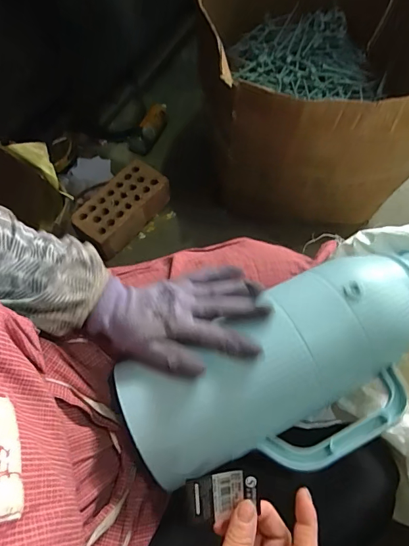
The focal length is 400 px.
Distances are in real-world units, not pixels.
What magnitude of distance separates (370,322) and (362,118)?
39.1 centimetres

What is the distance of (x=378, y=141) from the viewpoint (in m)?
0.679

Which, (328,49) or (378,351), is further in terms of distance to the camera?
(328,49)

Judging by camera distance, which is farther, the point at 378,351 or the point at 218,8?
the point at 218,8

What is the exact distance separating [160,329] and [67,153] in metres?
0.995

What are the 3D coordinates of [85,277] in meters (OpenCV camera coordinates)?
(-0.111, 0.004, 0.373)

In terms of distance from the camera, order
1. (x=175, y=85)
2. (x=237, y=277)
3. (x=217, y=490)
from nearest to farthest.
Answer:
(x=217, y=490), (x=237, y=277), (x=175, y=85)

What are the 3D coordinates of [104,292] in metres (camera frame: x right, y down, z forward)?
(-0.096, 0.019, 0.383)

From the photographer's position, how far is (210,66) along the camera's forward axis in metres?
1.173

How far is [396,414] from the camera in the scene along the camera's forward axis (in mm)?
361

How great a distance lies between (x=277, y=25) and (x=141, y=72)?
446mm

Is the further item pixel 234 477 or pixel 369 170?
pixel 369 170

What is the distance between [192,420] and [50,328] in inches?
6.11

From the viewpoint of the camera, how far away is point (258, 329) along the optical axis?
36.3 cm

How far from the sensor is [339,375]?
0.388 m

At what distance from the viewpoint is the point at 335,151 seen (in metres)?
0.722

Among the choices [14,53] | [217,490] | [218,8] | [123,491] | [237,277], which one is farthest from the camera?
[218,8]

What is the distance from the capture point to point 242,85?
0.622 m

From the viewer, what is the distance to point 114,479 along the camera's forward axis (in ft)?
1.207

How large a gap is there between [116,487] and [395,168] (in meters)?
0.772

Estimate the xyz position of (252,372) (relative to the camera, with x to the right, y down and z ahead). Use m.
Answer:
(0.043, 0.088, 0.354)

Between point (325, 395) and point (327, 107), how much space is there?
435mm

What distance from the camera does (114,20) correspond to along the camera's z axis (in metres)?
1.156
